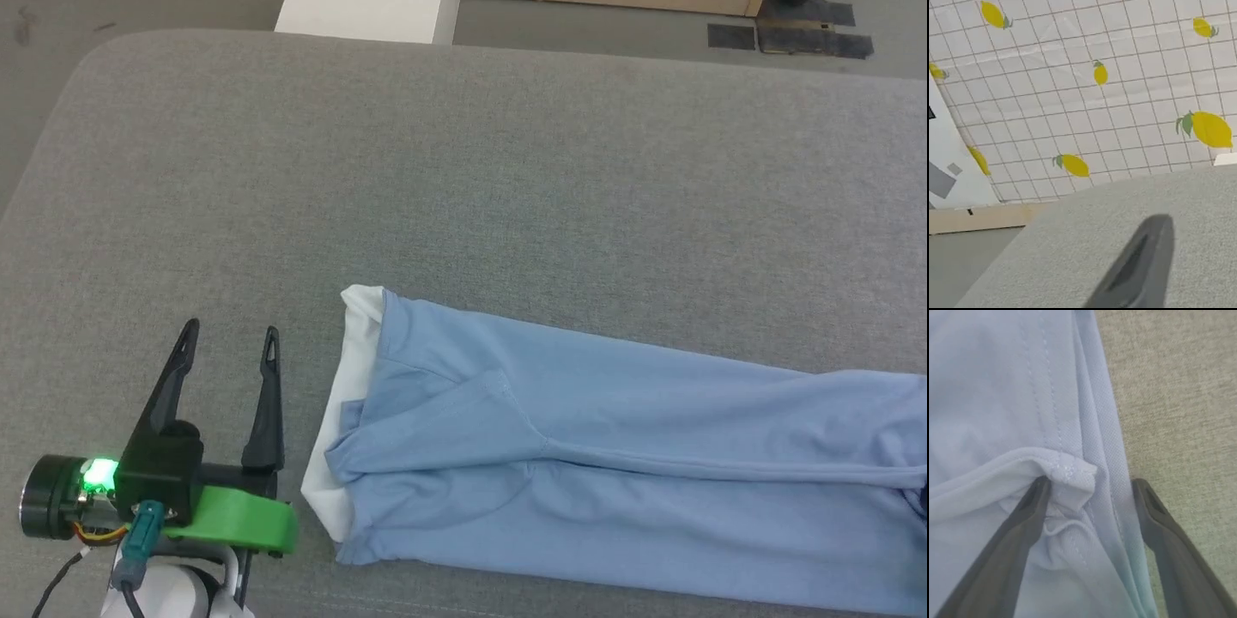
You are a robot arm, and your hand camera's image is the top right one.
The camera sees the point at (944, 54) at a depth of 111.3 centimeters.
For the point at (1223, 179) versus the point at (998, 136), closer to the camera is the point at (1223, 179).
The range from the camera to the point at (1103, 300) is 8.3 centimeters.
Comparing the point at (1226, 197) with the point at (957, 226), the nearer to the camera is the point at (1226, 197).
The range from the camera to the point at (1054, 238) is 46.1 centimeters.
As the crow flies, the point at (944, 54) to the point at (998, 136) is 19.4 centimeters.
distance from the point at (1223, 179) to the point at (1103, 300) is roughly 37.7 centimeters
